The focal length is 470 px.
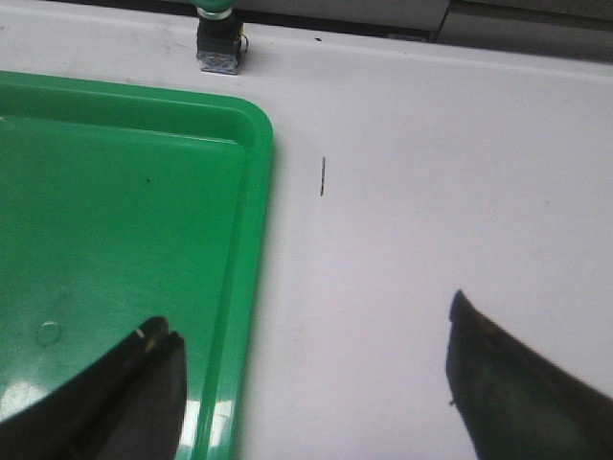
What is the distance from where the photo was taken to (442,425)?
0.30 metres

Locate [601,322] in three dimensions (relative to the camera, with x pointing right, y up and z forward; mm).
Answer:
(217, -75, 347)

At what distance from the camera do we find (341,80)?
438mm

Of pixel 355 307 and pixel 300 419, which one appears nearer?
pixel 300 419

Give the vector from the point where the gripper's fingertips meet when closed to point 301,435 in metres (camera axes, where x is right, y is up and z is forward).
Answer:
(-0.004, -0.102, 0.178)

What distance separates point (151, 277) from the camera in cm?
33.1

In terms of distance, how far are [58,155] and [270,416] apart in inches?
10.00

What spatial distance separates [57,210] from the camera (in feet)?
1.15

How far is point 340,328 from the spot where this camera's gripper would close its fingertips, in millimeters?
218

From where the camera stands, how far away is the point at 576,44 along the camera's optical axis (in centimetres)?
47.0

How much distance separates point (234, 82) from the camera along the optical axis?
0.42m

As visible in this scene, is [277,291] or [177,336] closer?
[177,336]

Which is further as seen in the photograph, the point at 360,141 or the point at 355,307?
the point at 360,141

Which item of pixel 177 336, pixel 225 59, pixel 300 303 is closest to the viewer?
pixel 177 336

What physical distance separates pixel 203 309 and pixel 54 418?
256 mm

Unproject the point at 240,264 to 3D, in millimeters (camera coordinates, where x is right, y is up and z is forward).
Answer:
(-42, -30, 315)

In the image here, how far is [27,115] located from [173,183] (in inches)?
5.28

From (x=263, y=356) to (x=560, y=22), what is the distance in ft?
1.34

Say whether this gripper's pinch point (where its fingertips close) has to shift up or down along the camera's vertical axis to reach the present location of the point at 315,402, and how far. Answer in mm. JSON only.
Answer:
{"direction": "down", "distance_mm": 86}

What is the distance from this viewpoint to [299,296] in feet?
1.10

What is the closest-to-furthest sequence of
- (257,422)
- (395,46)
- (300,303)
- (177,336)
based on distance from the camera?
(177,336) < (257,422) < (300,303) < (395,46)

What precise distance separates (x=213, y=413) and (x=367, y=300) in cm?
13.0

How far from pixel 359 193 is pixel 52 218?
0.23 metres

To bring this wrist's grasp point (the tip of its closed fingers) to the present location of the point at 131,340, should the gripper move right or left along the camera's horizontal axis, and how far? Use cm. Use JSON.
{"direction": "left", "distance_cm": 3.8}

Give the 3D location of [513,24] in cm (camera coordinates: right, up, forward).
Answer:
(20.0, 18.5, 45.4)

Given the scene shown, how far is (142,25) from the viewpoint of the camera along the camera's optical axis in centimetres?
44.9

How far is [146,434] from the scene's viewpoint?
0.09 metres
